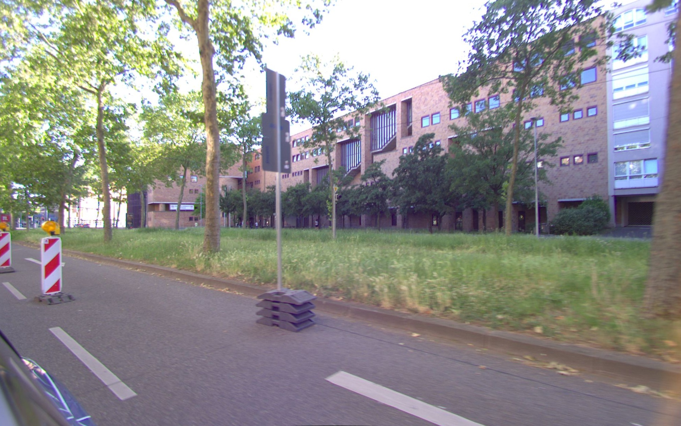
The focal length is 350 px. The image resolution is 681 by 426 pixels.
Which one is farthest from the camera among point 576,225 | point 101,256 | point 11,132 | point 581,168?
point 581,168

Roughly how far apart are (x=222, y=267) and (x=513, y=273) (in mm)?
6578

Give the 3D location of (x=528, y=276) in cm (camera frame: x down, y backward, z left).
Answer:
(109, -615, -336)

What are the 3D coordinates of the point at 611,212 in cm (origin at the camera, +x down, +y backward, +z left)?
(1, -3275, -2558)

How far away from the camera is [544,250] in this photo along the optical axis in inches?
468

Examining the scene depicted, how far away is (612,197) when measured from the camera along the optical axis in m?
32.8

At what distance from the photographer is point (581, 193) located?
114 ft

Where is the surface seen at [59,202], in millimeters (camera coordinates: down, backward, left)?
(-630, -24285, 18952)

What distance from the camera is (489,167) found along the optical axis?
2882 centimetres

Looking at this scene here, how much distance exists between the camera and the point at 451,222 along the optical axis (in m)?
47.3

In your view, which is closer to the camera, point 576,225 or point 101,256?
point 101,256

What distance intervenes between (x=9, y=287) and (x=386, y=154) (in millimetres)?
51398

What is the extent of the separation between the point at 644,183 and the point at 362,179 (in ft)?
81.5

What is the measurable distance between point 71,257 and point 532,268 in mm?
17676

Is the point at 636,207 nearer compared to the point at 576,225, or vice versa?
the point at 576,225

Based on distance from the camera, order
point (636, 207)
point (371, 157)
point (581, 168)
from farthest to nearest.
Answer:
point (371, 157)
point (636, 207)
point (581, 168)

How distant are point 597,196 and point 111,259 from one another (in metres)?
37.4

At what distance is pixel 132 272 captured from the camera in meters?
10.2

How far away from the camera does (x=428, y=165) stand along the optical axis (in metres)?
30.3

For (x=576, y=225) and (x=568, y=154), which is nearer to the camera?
(x=576, y=225)

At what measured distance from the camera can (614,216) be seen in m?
32.8

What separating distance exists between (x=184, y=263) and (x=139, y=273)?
1.32 m

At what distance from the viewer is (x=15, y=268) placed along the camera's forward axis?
12.1 m
